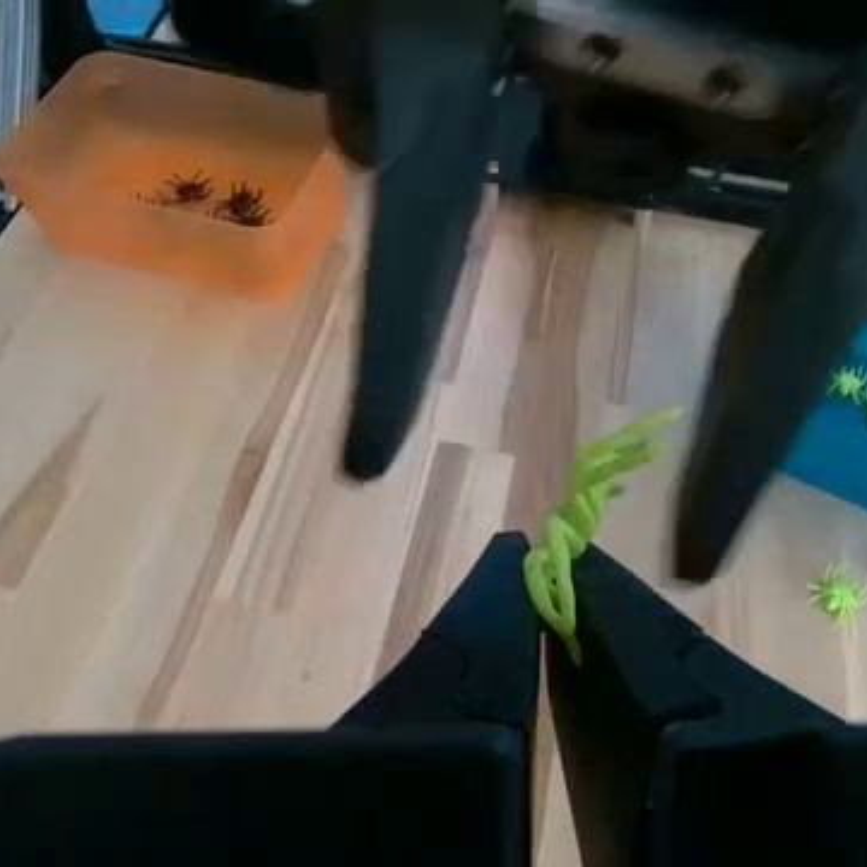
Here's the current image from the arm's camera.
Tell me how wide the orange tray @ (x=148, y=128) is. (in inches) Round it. about 8 in
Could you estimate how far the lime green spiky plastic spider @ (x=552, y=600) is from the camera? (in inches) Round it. about 3 in
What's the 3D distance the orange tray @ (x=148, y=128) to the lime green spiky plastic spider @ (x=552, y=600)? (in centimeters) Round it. about 55 cm
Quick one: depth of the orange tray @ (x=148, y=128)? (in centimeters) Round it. about 53 cm
